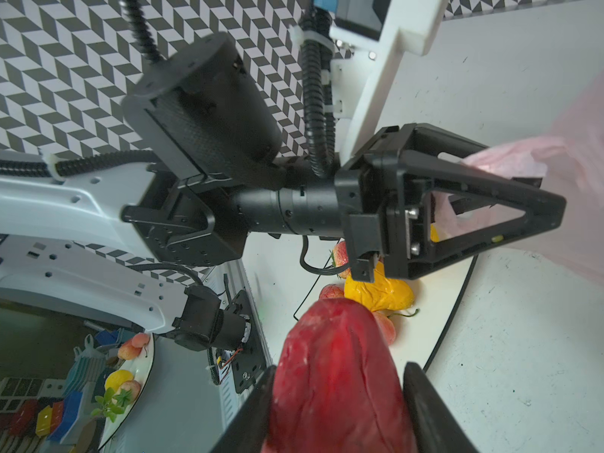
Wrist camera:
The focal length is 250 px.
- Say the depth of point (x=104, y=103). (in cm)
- 51.6 cm
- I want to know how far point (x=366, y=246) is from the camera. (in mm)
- 133 mm
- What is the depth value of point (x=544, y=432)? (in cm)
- 18.7 cm
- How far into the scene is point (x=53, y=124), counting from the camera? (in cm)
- 50.8 cm
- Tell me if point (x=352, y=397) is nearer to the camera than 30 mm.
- no
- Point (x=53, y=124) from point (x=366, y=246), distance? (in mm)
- 654 mm
